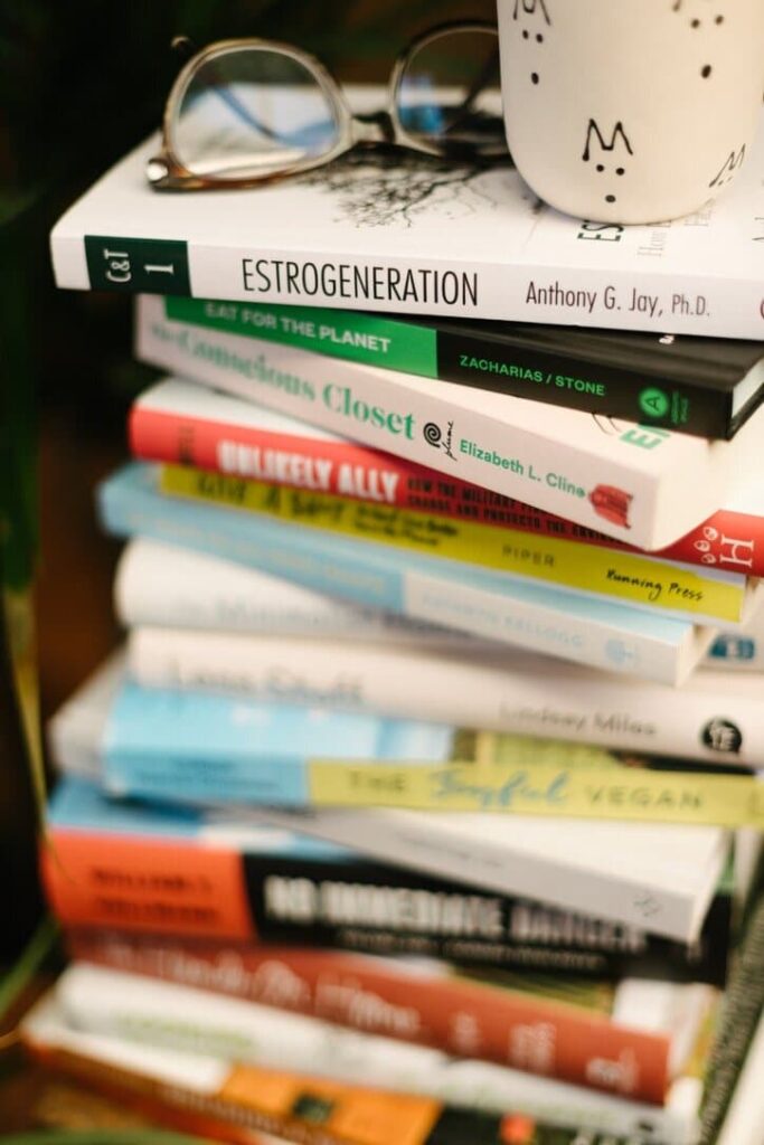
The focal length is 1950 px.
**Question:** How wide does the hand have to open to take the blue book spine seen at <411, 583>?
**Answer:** 2.0 cm.

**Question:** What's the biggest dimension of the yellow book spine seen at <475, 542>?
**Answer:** 19.2 cm.

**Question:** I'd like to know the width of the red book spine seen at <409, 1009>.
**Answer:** 2.3 cm.

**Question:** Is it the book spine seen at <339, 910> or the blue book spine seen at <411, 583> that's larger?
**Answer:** The book spine.

